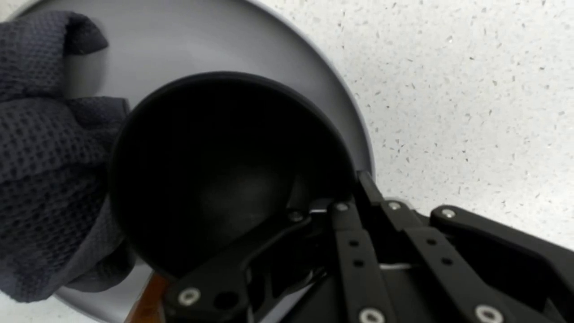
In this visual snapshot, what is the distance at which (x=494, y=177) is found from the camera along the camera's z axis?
227 millimetres

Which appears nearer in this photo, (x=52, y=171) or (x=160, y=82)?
(x=52, y=171)

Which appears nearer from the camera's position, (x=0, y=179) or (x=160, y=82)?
(x=0, y=179)

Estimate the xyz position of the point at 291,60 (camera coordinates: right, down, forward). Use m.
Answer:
(0.001, -0.057, 0.193)

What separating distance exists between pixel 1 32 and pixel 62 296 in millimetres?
194

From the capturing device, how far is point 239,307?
0.268 feet

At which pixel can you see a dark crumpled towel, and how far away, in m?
[45,148], 0.160 m

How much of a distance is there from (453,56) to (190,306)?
0.642 ft

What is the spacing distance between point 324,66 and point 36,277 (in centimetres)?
20.1

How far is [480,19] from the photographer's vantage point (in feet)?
0.622

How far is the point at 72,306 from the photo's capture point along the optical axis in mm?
253

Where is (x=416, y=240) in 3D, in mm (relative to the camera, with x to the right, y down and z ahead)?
(38, 25, 97)

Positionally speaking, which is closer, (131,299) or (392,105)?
(392,105)

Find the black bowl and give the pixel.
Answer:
[233,180]

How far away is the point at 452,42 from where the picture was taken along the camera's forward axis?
0.638ft

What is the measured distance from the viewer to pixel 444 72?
20.1 cm

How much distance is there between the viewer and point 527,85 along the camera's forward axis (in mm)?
204

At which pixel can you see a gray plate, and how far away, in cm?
(188,41), 19.3 cm

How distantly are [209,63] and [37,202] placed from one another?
0.377ft

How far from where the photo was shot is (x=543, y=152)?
22.0 cm
